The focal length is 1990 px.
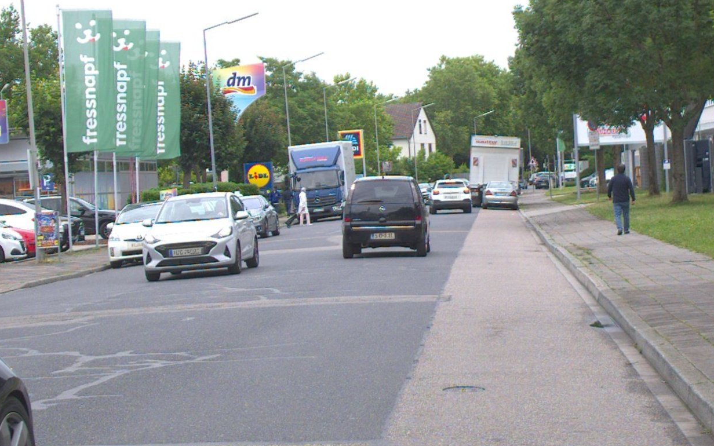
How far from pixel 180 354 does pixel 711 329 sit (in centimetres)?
470

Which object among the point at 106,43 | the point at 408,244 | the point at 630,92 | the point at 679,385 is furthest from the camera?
the point at 630,92

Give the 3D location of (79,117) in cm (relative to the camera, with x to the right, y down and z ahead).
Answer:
(-946, -356, 6768)

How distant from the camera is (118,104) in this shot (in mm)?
56008

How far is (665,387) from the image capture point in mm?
14555

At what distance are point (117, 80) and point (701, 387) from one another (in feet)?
144

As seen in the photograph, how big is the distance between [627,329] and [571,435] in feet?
27.3

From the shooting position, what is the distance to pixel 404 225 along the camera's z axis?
126 ft

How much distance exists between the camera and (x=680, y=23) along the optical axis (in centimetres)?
5960

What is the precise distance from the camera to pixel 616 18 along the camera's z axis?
198 feet

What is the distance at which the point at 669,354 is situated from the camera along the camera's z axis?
15.8 meters

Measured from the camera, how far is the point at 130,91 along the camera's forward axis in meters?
56.0

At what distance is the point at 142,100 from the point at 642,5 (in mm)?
15413

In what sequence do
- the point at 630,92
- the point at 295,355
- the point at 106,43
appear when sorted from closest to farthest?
the point at 295,355 → the point at 106,43 → the point at 630,92

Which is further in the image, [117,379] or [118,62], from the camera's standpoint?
[118,62]

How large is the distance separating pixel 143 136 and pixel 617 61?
15.0 meters

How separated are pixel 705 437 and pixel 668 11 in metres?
48.9

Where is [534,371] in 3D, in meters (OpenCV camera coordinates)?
(1.40, 1.17, 15.66)

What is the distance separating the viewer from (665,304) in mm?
20792

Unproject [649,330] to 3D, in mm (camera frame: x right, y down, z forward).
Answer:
(2717, 991, 18471)

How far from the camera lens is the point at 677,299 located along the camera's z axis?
70.8ft
